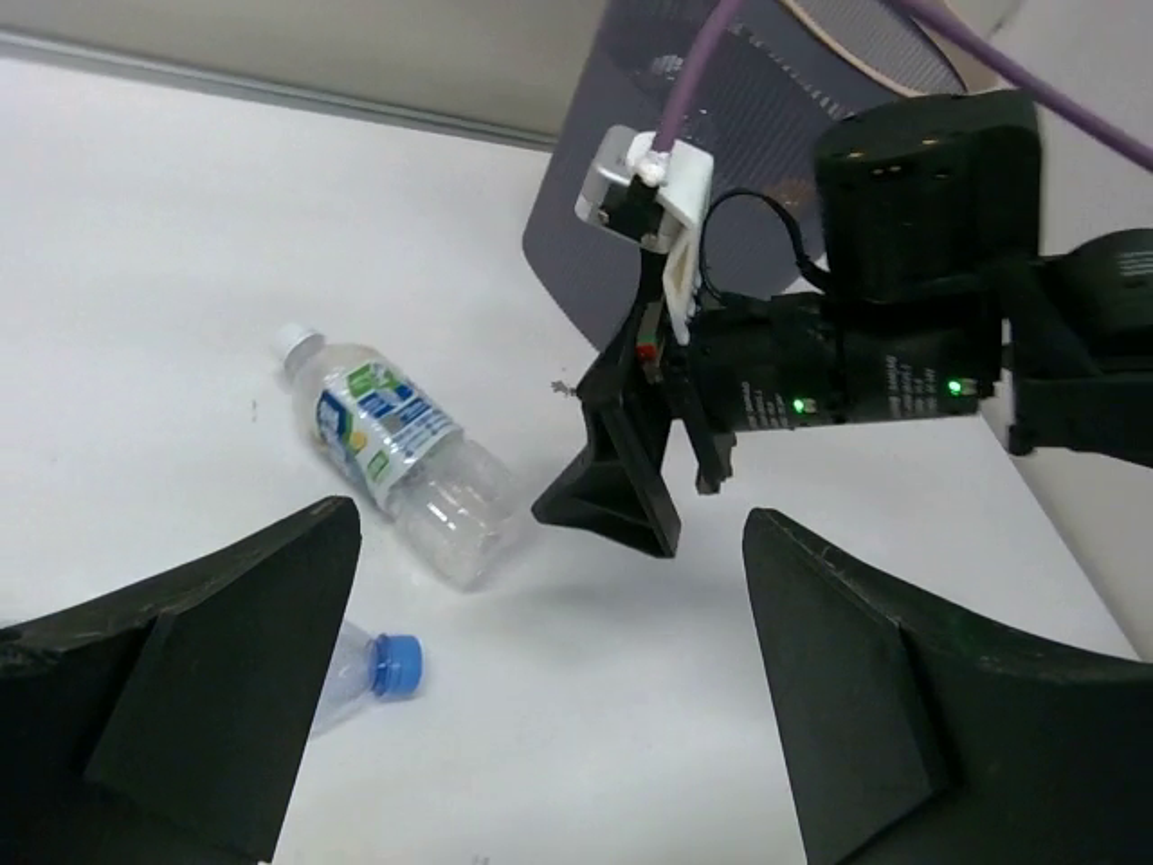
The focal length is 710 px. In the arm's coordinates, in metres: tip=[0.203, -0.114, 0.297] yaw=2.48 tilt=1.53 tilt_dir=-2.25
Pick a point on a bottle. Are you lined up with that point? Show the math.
Bottle: pixel (393, 442)
Where the gripper would land if lowered vertically: (325, 775)
Error right in the image ≈ -0.008 m, after correcting for the viewing angle (in raw pixels, the point is right of the landing spot)
Error up in the image ≈ 0.168 m
Image right, in the arm's axes = (cos(yaw), sin(yaw)) = (cos(2.48), sin(2.48)) = (-0.789, 0.614)
Image up, in the arm's axes = (-sin(yaw), cos(yaw)) = (-0.614, -0.789)
Move = error right · image right + error up · image up = -0.008 · (-0.789, 0.614) + 0.168 · (-0.614, -0.789) = (-0.097, -0.137) m
Goal = tip + move = (0.203, -0.114) + (-0.097, -0.137) = (0.106, -0.251) m
Length of the move = √((-0.097)² + (-0.137)²) = 0.168 m
Lined up (within 0.02 m)? 0.168 ≥ 0.02, so no
